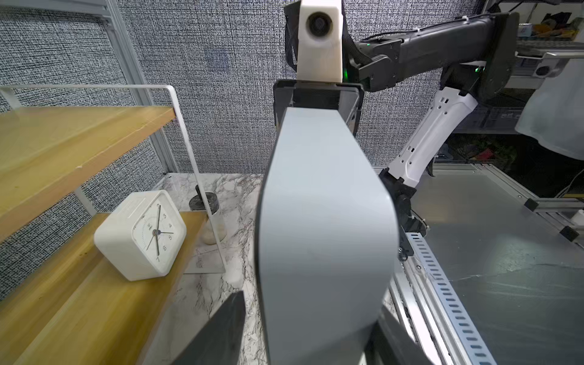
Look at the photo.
What's the range from the camera to the small white square clock at pixel (142, 234)? [inches] No need to be exact. Write numbers in words. -> Nine inches
Please report how much more distance separates the camera from the surface at (148, 269) than from the surface at (88, 146). [inches] No need to be exact. Write numbers in words. -> Three inches
Distance of the surface at (161, 264) from the lens? [inches] No need to be exact. Write numbers in words. -> Ten inches
I'd like the distance from the camera to the surface at (174, 186). [inches] No need to be exact. Write numbers in words. -> Twenty-seven inches
Any idea how far the small white square clock at pixel (142, 234) is from the surface at (531, 319)? [inches] No need to be exact. Write numbers in words. -> Twenty-six inches
Say the depth of the surface at (472, 269). [inches] No need to be exact. Write numbers in words. -> Eighteen inches
